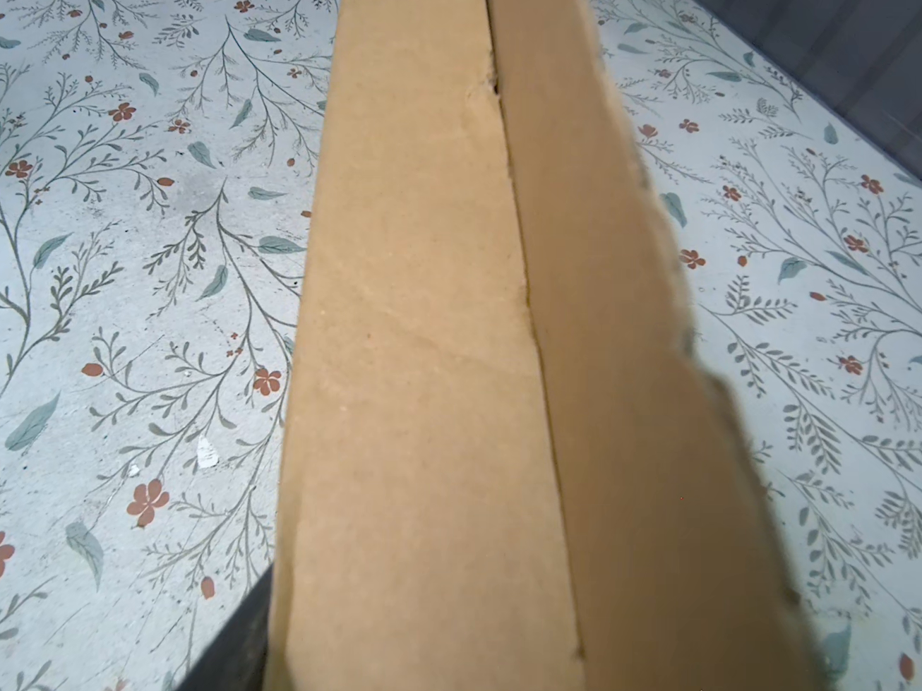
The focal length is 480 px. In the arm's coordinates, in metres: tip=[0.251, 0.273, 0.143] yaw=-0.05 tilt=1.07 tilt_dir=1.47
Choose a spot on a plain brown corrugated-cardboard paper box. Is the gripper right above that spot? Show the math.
Plain brown corrugated-cardboard paper box: pixel (530, 561)
Going straight down, the gripper lands at: (422, 579)
Error right in the picture ≈ 0.013 m
Error up in the picture ≈ -0.001 m
Picture right, in the arm's axes = (cos(yaw), sin(yaw)) = (cos(-0.05), sin(-0.05)) = (0.999, -0.050)
Picture up, in the arm's axes = (-sin(yaw), cos(yaw)) = (0.050, 0.999)
Move = error right × picture right + error up × picture up = 0.013 × (0.999, -0.050) + (-0.001) × (0.050, 0.999) = (0.013, -0.002) m
New position = tip + move = (0.251, 0.273) + (0.013, -0.002) = (0.264, 0.271) m
Distance to move = √(0.013² + (-0.002)²) = 0.013 m
Lined up (within 0.02 m)? 0.013 < 0.02, so yes
